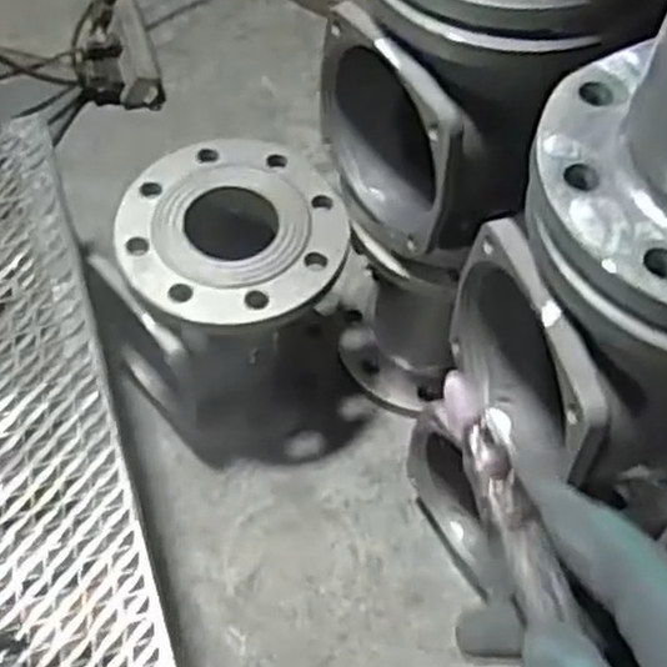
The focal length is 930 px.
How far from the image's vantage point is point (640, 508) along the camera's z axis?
0.66 m

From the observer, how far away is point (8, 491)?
67.8cm

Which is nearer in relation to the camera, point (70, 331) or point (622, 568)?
point (622, 568)

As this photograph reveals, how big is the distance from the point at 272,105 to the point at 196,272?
47.2cm

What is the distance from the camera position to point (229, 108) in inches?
46.32

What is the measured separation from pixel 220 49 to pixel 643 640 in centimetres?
111.6

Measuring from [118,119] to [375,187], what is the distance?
552 mm

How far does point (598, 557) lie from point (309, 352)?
71.1cm

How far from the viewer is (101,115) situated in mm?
1180

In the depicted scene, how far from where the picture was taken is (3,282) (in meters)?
0.78

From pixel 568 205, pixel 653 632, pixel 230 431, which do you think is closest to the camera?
pixel 653 632

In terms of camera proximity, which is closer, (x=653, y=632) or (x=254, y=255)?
(x=653, y=632)

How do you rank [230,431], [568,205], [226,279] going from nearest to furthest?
1. [568,205]
2. [226,279]
3. [230,431]

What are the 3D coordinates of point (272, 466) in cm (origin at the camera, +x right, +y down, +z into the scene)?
(-6.1, 13.2, 91.7)

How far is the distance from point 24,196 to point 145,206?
0.414 ft

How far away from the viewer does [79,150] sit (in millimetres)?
1142

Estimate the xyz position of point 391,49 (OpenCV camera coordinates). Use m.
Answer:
(0.037, -0.186, 0.623)

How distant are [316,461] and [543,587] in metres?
0.65

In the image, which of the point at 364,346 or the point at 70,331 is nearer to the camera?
the point at 70,331

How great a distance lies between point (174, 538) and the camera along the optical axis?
865 millimetres

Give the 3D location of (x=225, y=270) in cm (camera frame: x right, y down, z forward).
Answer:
(-8.9, -5.2, 75.9)

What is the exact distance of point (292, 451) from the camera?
3.036 ft

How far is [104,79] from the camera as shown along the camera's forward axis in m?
1.15
